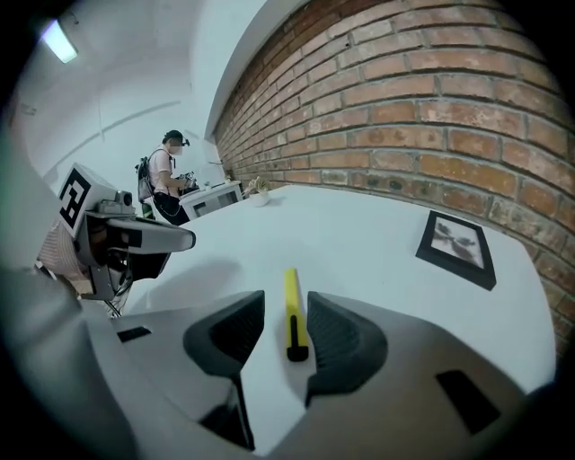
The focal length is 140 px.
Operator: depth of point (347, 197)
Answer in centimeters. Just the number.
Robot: 35.9
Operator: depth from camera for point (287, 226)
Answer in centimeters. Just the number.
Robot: 26.8
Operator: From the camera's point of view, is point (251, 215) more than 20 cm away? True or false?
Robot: true
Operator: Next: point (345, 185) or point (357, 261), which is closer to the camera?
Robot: point (357, 261)
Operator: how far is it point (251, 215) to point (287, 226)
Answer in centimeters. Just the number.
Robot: 14.1
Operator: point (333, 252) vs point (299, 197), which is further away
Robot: point (299, 197)
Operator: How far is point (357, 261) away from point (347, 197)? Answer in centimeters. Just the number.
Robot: 25.3
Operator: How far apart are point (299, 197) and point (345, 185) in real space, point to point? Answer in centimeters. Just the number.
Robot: 15.2
